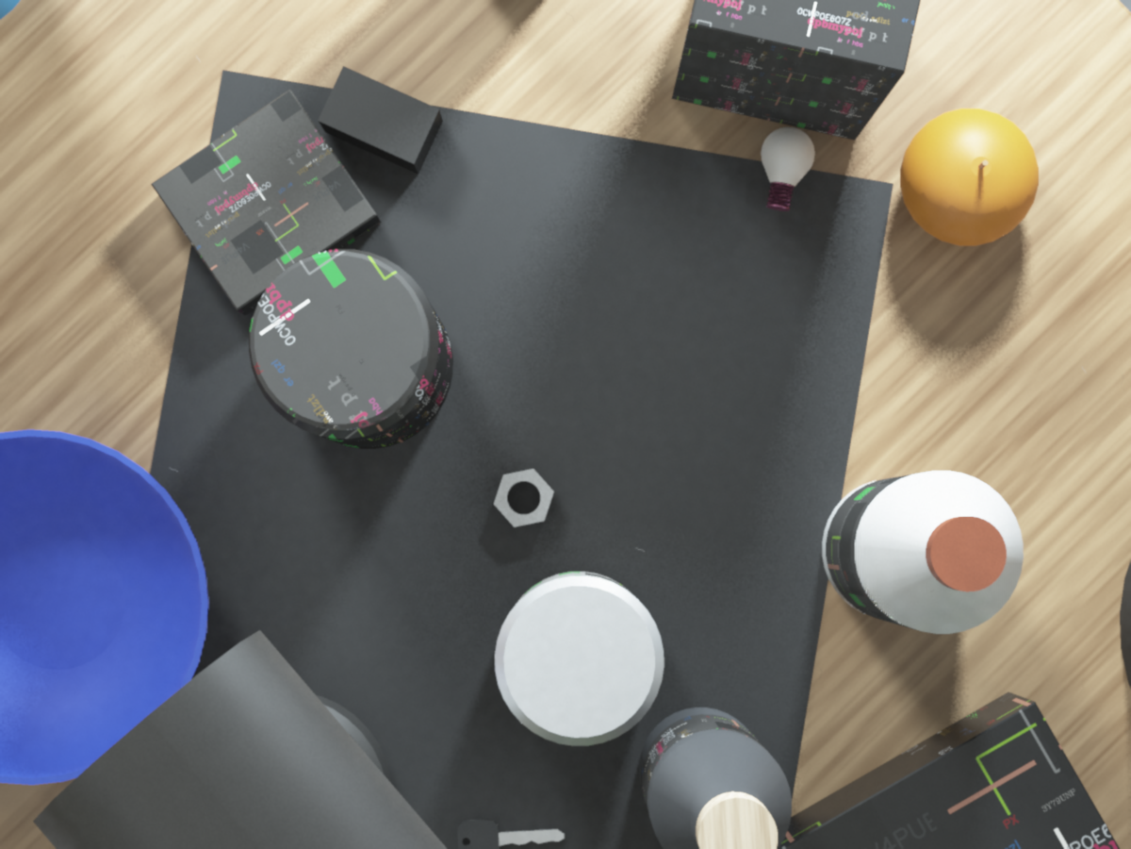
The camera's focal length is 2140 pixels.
**Question:** What is the distance between the camera and the box @ (265, 200), in centimeters? Digits only.
**Answer:** 102.8

**Question:** Compute the depth of the can @ (579, 659) in camera coordinates. (in centimeters) Digits only.
**Answer:** 93.4

**Question:** What is the depth value of point (931, 832), in centimeters? Digits only.
**Answer:** 97.8

**Question:** What's the distance from my viewpoint to the block @ (381, 120), in centimeters? Digits only.
**Answer:** 102.6

**Question:** From where this photo was taken, how far away is point (893, 471), in centimeters? Digits only.
**Answer:** 104.8

**Question:** Which one is more distant from the lens: point (772, 1) or point (392, 546)?
**Answer:** point (392, 546)

**Question:** Taking depth into account, what's the distance between the block @ (381, 120) and the bulb @ (786, 163), in centimeters? Digits only.
**Answer:** 19.6

**Question:** how far away is the bulb @ (786, 163) from the camera in this shot
(in centimeters) Digits only.
**Answer:** 103.1

